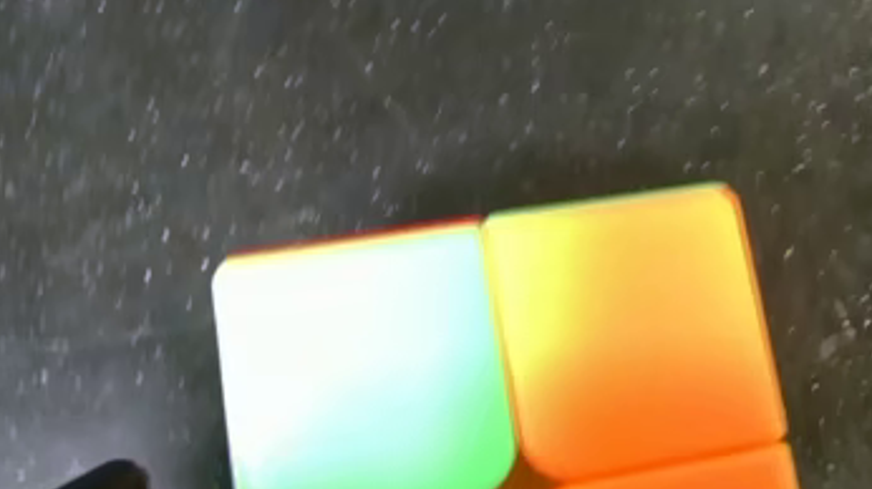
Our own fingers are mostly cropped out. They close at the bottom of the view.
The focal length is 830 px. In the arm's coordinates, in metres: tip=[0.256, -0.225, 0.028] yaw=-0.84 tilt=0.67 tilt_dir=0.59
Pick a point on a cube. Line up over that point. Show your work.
Cube: at (510, 412)
Spot straight below the gripper: (527, 485)
Offset right in the picture ≈ -0.005 m
Offset up in the picture ≈ 0.010 m
Picture right, in the arm's axes = (cos(yaw), sin(yaw)) = (cos(-0.84), sin(-0.84)) = (0.667, -0.745)
Picture up, in the arm's axes = (-sin(yaw), cos(yaw)) = (0.745, 0.667)
Move = offset right × picture right + offset up × picture up = -0.005 × (0.667, -0.745) + 0.010 × (0.745, 0.667) = (0.004, 0.010) m
Goal = tip + move = (0.256, -0.225) + (0.004, 0.010) = (0.260, -0.215) m
Length of the move = √(0.004² + 0.010²) = 0.011 m
Lined up to begin with (within 0.02 m)? 0.011 < 0.02, so yes
